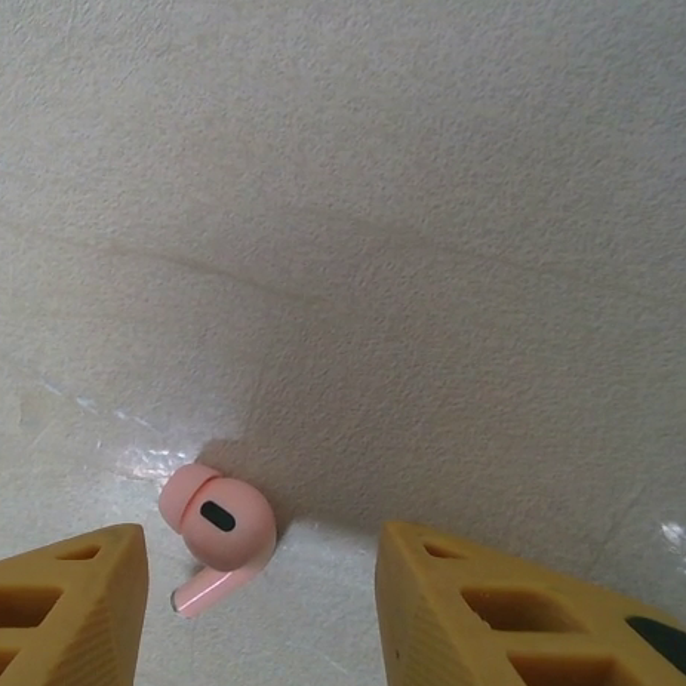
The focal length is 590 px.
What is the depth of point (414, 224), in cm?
8.7
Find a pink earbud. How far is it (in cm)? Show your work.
Pixel: (224, 517)
Edges: (186, 541), (275, 529)
Span in the image = sqrt((275 - 186)^2 + (541 - 529)^2) = 90 px
Actual span: about 1.5 cm
Distance = focal length * actual span / span in the image = 590 * 1.5 / 90 = 9.8 cm
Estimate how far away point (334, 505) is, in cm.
10.1
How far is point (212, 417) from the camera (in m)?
0.11
